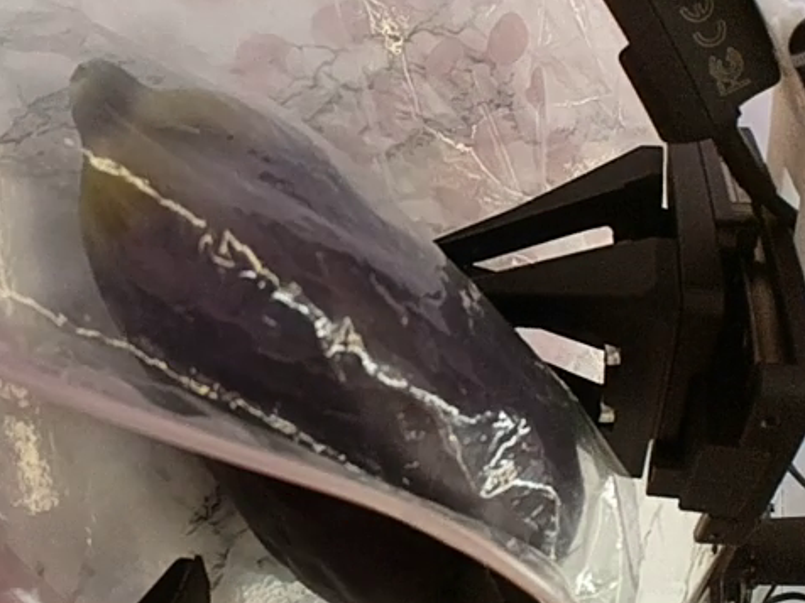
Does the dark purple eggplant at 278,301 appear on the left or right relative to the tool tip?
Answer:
left
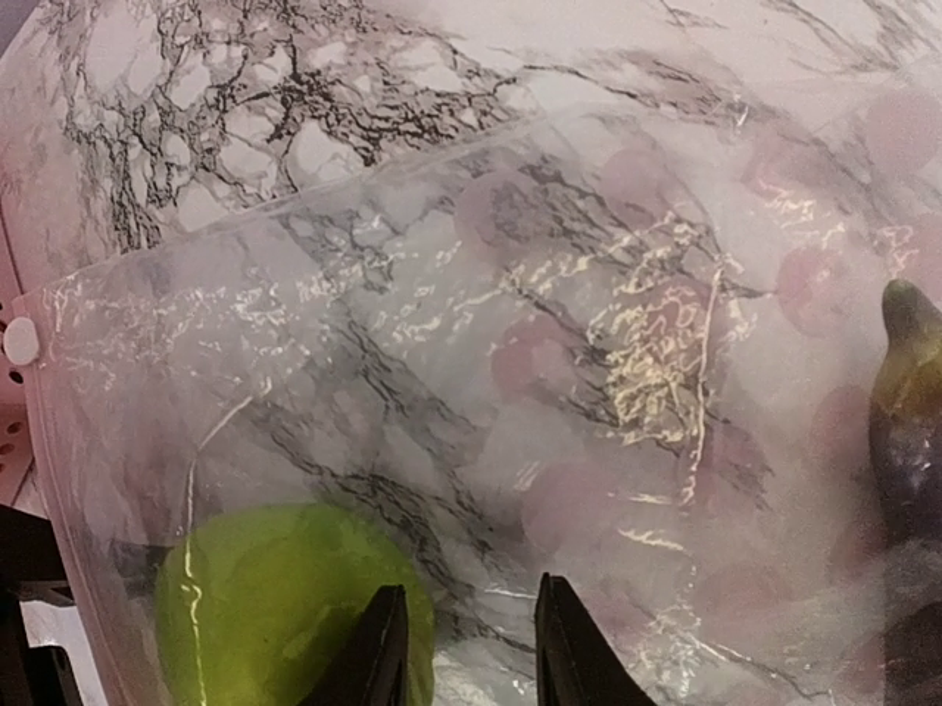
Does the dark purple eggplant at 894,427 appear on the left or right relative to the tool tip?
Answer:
right
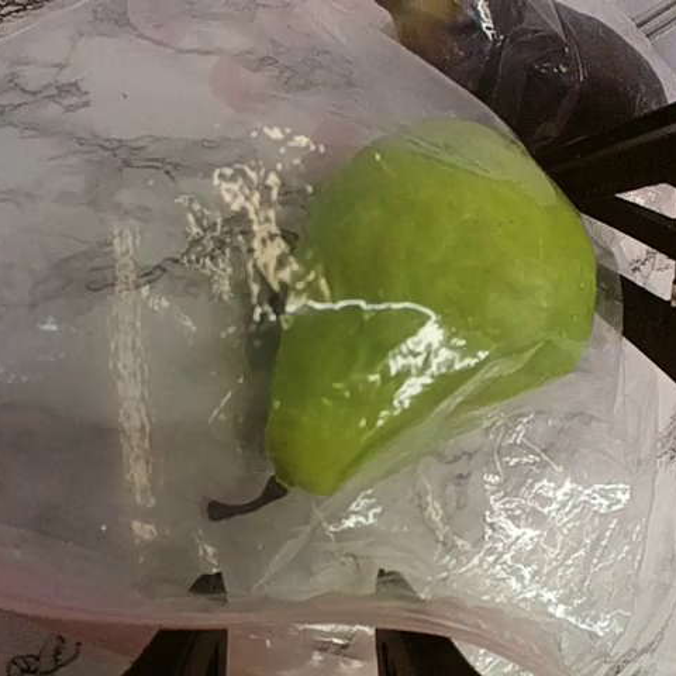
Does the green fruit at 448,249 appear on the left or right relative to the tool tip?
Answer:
right
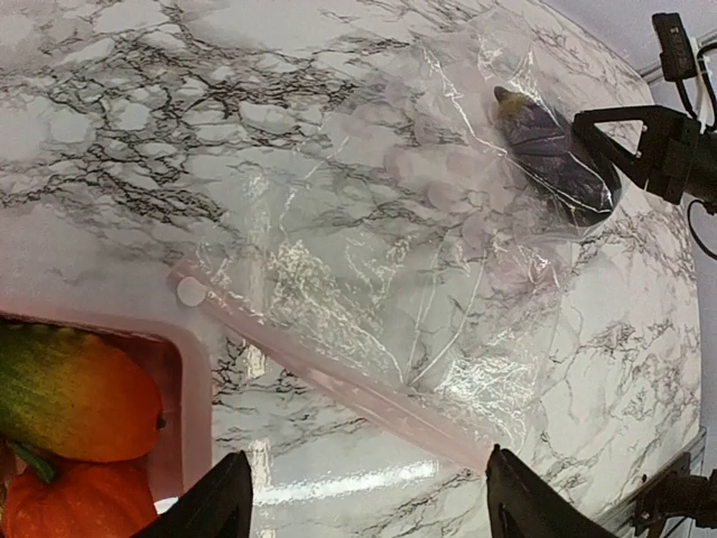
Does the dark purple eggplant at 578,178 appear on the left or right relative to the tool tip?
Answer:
right
